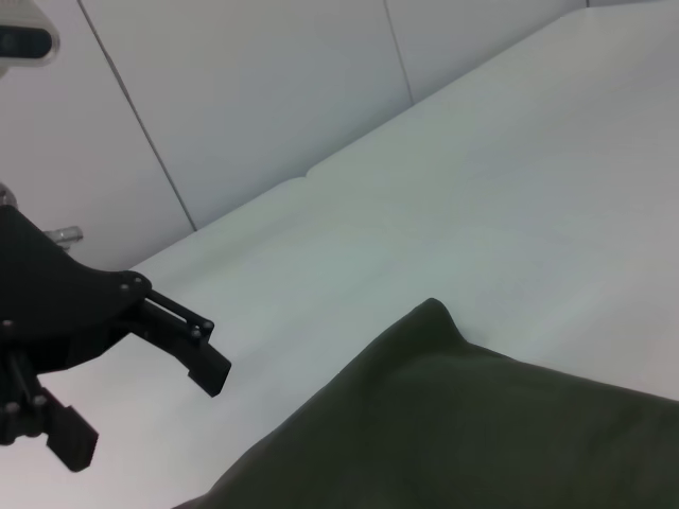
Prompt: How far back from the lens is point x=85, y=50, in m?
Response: approximately 0.716 m

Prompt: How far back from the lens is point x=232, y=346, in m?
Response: approximately 0.545 m

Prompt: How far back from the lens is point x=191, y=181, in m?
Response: approximately 0.817 m

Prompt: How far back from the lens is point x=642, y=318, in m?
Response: approximately 0.405 m

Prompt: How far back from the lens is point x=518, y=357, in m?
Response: approximately 0.411 m

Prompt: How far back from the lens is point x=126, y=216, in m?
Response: approximately 0.789 m

